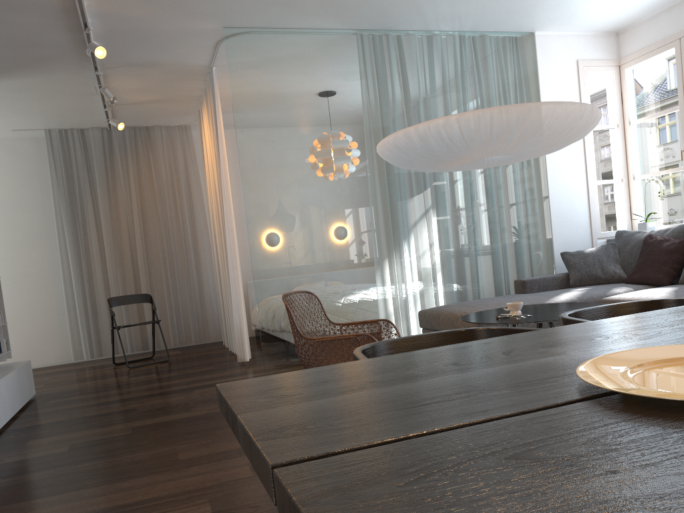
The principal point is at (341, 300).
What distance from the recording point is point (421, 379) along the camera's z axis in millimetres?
986

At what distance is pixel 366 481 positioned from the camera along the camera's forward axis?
0.56 meters

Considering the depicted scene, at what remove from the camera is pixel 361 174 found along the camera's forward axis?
4971mm

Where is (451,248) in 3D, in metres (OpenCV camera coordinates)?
(0.98, -0.47, 5.26)

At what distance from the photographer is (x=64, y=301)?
730cm

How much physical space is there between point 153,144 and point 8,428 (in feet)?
14.0

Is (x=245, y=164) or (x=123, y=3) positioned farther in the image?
(x=245, y=164)

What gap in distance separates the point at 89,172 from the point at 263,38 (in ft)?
11.1

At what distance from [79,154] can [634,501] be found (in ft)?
24.9

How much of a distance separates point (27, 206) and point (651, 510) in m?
7.92

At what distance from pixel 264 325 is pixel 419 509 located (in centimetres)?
432

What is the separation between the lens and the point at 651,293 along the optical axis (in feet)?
13.3

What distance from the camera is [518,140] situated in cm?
351

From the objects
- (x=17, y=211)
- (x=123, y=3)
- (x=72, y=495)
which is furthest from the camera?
(x=17, y=211)

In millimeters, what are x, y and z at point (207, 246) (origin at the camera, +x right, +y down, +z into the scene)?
(-1710, -696, 7503)

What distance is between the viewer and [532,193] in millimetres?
5503

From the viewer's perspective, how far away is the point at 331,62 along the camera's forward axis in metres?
4.86

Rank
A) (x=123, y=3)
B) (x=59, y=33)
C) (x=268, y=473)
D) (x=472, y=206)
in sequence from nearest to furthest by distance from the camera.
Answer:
(x=268, y=473)
(x=123, y=3)
(x=59, y=33)
(x=472, y=206)

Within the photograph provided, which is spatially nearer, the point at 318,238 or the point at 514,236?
the point at 318,238

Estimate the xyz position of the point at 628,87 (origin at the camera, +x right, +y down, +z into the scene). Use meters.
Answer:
(10.81, -8.07, 22.30)

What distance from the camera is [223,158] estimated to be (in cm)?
545

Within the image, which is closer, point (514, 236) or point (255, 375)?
point (255, 375)

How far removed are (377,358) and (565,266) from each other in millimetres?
4495
